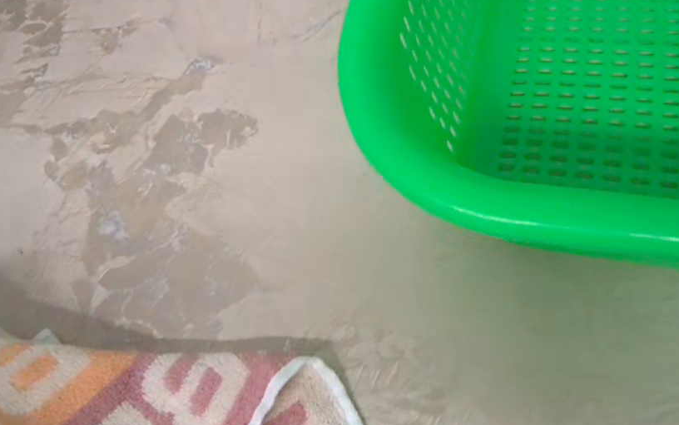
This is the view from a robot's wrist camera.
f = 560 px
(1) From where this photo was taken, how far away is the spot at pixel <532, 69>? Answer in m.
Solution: Maybe 0.270 m.
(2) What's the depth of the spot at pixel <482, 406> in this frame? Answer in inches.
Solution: Approximately 8.7 in.
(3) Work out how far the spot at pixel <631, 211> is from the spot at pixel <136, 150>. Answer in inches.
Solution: roughly 10.6 in
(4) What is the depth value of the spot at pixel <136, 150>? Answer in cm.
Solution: Depth: 32.9 cm.
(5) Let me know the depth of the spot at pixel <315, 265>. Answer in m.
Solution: Maybe 0.268 m.
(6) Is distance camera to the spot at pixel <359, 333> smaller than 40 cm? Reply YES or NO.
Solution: YES
